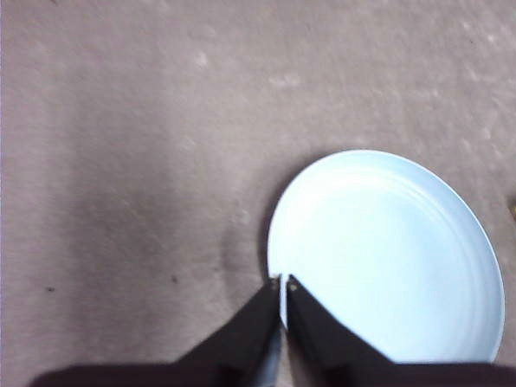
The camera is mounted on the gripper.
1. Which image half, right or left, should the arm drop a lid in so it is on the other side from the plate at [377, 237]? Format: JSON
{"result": "left"}
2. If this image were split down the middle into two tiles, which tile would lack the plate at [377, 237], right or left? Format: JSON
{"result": "left"}
